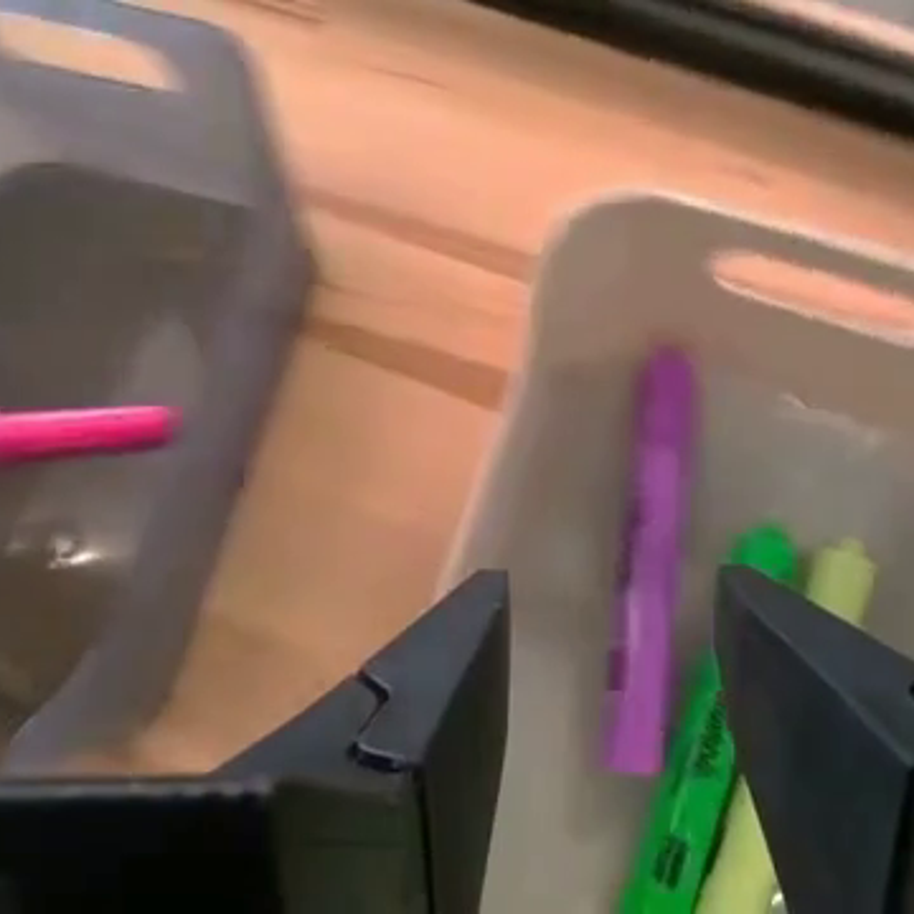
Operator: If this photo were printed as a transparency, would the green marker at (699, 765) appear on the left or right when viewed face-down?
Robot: left
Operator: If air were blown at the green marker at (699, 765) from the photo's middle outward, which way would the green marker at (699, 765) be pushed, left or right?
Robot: right
